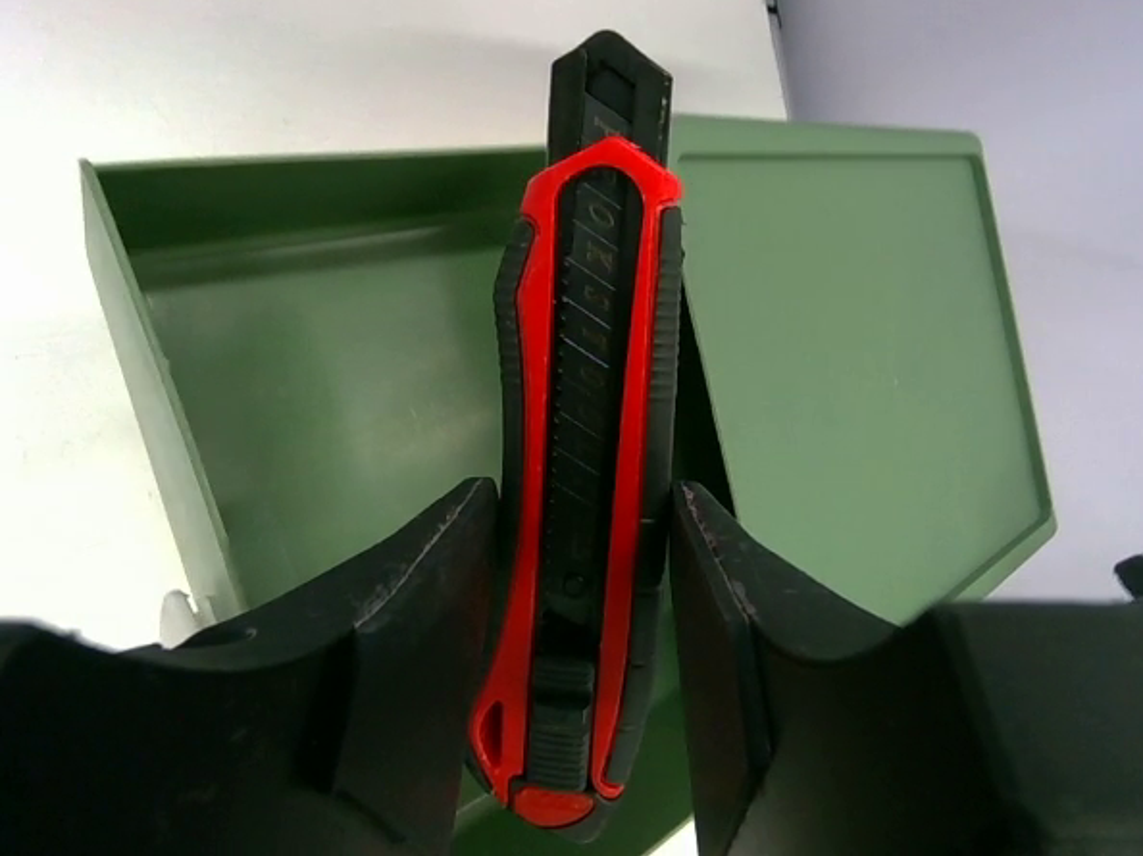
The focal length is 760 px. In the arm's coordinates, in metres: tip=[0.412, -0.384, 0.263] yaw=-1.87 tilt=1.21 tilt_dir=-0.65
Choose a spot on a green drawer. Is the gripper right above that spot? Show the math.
Green drawer: pixel (297, 302)
Where the gripper would land: (580, 495)
Offset right in the image ≈ -0.030 m
Offset up in the image ≈ 0.054 m
Image right, in the arm's axes = (cos(yaw), sin(yaw)) = (cos(-1.87), sin(-1.87)) = (-0.295, -0.956)
Image up, in the arm's axes = (-sin(yaw), cos(yaw)) = (0.956, -0.295)
Move = offset right * image right + offset up * image up = -0.030 * (-0.295, -0.956) + 0.054 * (0.956, -0.295) = (0.060, 0.013) m
New position = tip + move = (0.412, -0.384) + (0.060, 0.013) = (0.472, -0.371) m
Distance to move = sqrt(0.060^2 + 0.013^2) = 0.061 m
Lined up (within 0.02 m)? 0.061 >= 0.02, so no
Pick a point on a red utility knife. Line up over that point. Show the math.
Red utility knife: pixel (587, 283)
Where the gripper would land: (580, 495)
Offset right in the image ≈ -0.018 m
Offset up in the image ≈ 0.032 m
Image right, in the arm's axes = (cos(yaw), sin(yaw)) = (cos(-1.87), sin(-1.87)) = (-0.295, -0.956)
Image up, in the arm's axes = (-sin(yaw), cos(yaw)) = (0.956, -0.295)
Move = offset right * image right + offset up * image up = -0.018 * (-0.295, -0.956) + 0.032 * (0.956, -0.295) = (0.036, 0.008) m
New position = tip + move = (0.412, -0.384) + (0.036, 0.008) = (0.448, -0.376) m
Distance to move = sqrt(0.036^2 + 0.008^2) = 0.037 m
Lined up before the move (within 0.02 m)? 0.037 >= 0.02, so no
